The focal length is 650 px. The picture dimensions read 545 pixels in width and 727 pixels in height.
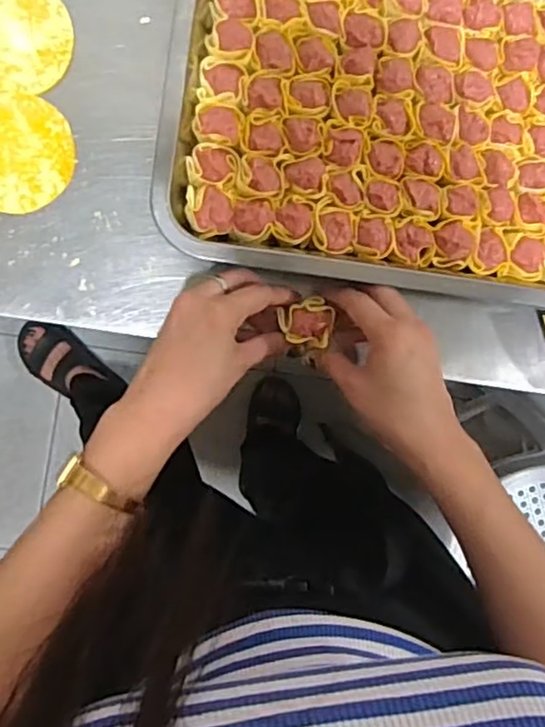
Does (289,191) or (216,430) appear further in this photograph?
(216,430)

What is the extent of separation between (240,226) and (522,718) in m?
0.325

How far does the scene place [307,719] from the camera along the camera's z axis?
0.215 meters

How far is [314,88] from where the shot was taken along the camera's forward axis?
1.448 ft

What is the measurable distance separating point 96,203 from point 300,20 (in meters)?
0.194

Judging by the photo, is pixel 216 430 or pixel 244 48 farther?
pixel 216 430

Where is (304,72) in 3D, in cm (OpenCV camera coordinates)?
(2.3, -20.7, 44.4)

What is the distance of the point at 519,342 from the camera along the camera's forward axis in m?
0.500

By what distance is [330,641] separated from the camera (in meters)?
0.333

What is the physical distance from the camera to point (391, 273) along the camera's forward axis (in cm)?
44.2

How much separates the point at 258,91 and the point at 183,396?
0.216m

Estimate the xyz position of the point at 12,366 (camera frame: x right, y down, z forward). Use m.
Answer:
(-0.488, 0.003, 1.250)

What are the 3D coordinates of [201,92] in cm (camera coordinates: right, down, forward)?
(-4.9, -18.8, 43.9)

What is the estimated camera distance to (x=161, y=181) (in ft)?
1.380

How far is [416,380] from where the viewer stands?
0.403 metres

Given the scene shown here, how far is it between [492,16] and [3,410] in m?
1.101

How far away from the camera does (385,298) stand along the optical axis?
0.434m

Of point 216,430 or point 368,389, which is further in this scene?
point 216,430

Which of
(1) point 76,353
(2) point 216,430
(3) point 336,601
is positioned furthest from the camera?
(2) point 216,430

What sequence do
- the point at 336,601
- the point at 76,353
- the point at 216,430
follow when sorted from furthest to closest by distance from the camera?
the point at 216,430 > the point at 76,353 > the point at 336,601

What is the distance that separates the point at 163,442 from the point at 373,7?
33.6 cm

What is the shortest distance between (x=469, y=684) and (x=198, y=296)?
0.878 feet

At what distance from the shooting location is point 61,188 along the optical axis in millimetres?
464
